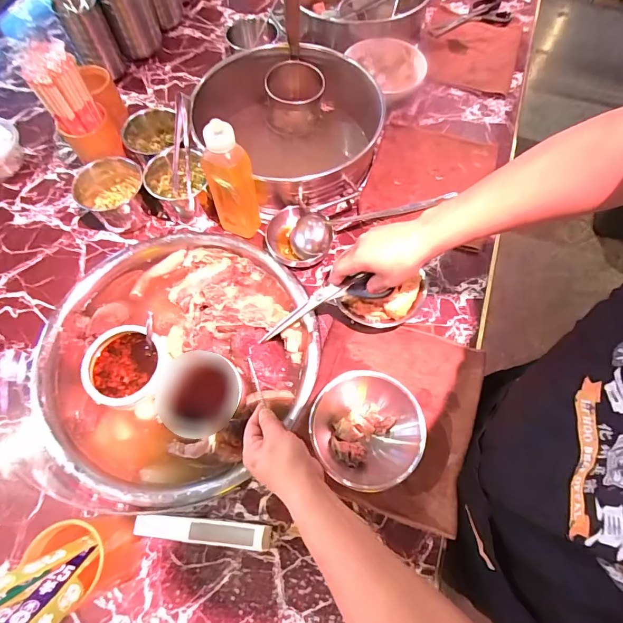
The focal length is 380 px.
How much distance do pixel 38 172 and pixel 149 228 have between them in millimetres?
294

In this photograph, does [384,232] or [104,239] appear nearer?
[384,232]

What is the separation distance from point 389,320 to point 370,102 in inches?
19.09

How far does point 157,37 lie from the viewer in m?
0.936

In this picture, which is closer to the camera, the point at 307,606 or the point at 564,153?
the point at 564,153

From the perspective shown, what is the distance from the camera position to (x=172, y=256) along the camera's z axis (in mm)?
698

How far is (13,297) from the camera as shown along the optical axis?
2.169ft

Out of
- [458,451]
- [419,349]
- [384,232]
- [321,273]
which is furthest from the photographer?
[321,273]

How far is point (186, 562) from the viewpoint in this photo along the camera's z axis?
50.0 cm

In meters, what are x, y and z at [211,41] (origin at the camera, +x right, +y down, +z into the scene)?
(-0.253, -0.685, 0.976)

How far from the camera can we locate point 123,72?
90.8cm

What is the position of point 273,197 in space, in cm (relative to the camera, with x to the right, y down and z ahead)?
(-7.0, -21.3, 71.5)

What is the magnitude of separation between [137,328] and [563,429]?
0.577 meters

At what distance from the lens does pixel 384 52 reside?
822 millimetres

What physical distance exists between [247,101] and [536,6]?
78.6 centimetres

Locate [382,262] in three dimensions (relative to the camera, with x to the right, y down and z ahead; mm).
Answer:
(88, -61, 478)

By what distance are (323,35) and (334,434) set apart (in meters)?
0.868

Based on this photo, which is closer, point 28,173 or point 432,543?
point 432,543

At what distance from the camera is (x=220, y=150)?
541 millimetres

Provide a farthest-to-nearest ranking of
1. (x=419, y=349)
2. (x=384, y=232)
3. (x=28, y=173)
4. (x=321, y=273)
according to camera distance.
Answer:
(x=28, y=173) > (x=321, y=273) > (x=419, y=349) > (x=384, y=232)

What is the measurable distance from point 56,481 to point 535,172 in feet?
2.306

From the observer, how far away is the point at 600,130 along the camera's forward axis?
364 millimetres

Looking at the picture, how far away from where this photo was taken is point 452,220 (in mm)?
432
